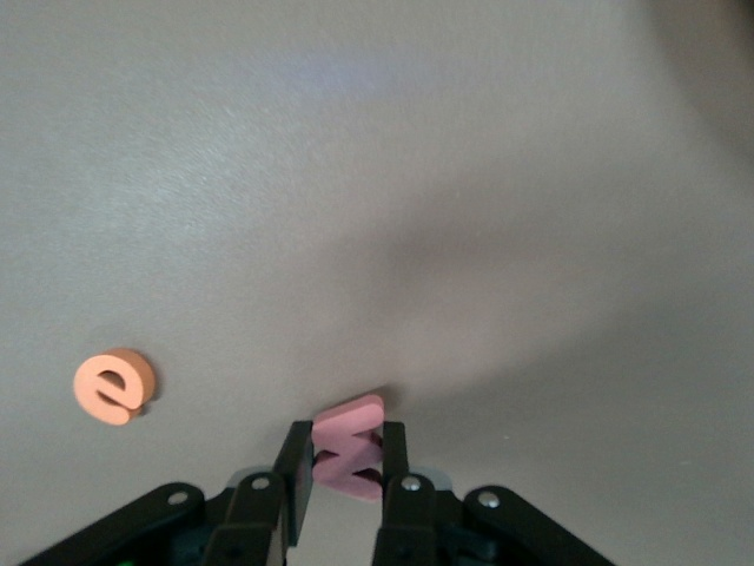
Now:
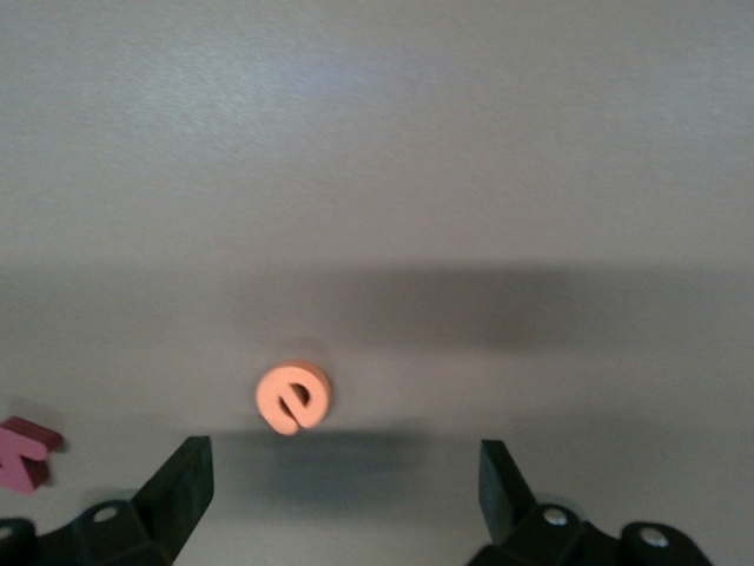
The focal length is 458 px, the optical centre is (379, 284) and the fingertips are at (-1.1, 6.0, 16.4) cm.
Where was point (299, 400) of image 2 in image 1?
[116, 386]
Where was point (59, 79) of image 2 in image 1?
out of view
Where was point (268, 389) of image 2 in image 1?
[82, 387]
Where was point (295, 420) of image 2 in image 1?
[121, 406]
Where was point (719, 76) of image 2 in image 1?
out of view
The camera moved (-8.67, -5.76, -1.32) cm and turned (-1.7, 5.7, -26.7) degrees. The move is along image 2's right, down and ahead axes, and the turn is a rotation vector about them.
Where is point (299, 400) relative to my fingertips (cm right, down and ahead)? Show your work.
Match in image 1: (116, 386)
Lens distortion: small
Without the rotation = (116, 386) rotated by (1.7, -5.7, 26.7) degrees = (37, 231)
Parallax in x = 37 - 299 = -262 px
Pixels from centre = 37 - 379 = -342 px
Depth = (focal length · move right - pixels from centre · move ahead) / parallax = (458 · (-8.67) - (-342) · (-1.32)) / (-262) = (-3970.86 - 451.44) / (-262) = -4422.3 / (-262) = 16.9 cm
Right of the camera = (x - centre x) · depth / focal length = (299 - 379) · 16.9 / 458 = -3.0 cm
Down from the camera = (y - centre y) · depth / focal length = (400 - 284) · 16.9 / 458 = 4.3 cm
Offset = (right, down, depth) - fingertips = (-3.0, 4.3, 16.9) - (-1.1, 6.0, 16.4) = (-1.9, -1.7, 0.5) cm
Between the fingers? maybe
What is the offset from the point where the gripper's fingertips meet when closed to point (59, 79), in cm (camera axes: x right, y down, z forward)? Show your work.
Match in image 1: out of view, so can't triangulate
Estimated depth ≈ 15.3 cm
Right of the camera ≈ -10.9 cm
Down from the camera ≈ -7.0 cm
Offset = (right, down, depth) - fingertips = (-10.9, -7.0, 15.3) - (-1.1, 6.0, 16.4) = (-9.8, -13.0, -1.1) cm
Between the fingers? no
